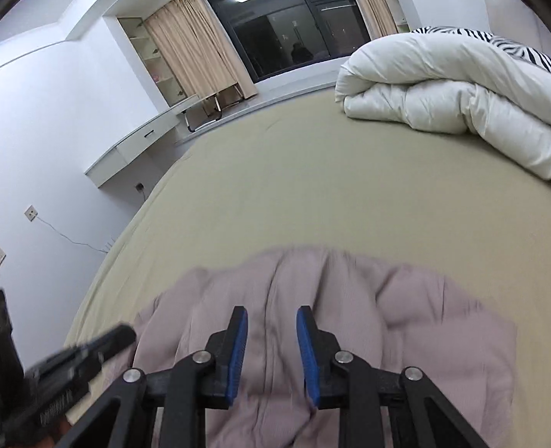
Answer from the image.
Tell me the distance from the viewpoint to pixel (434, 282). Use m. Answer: 0.206
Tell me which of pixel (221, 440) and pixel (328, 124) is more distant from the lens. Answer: pixel (328, 124)
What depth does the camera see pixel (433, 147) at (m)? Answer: 0.433
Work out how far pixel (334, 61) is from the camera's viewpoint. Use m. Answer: 2.564
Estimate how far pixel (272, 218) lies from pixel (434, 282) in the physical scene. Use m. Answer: 0.308
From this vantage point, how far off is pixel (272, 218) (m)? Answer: 0.452
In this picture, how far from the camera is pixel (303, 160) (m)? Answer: 0.593
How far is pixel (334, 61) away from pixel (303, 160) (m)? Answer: 2.914
